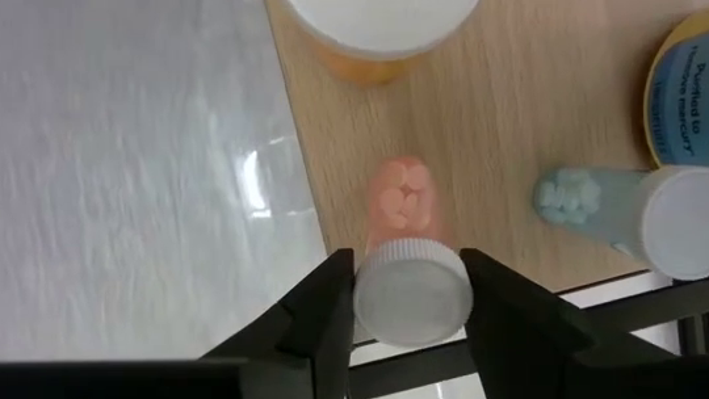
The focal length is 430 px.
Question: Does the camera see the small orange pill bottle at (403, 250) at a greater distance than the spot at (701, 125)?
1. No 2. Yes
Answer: 1.

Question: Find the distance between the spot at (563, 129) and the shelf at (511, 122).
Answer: 22 mm

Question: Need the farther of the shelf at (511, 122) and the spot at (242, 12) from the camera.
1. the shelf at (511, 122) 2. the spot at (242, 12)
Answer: 2.

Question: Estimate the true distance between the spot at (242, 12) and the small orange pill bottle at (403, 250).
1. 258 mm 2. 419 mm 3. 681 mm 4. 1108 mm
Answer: 1.

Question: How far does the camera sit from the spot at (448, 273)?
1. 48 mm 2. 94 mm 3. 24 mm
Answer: 2.

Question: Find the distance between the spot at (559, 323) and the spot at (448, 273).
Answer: 31 mm

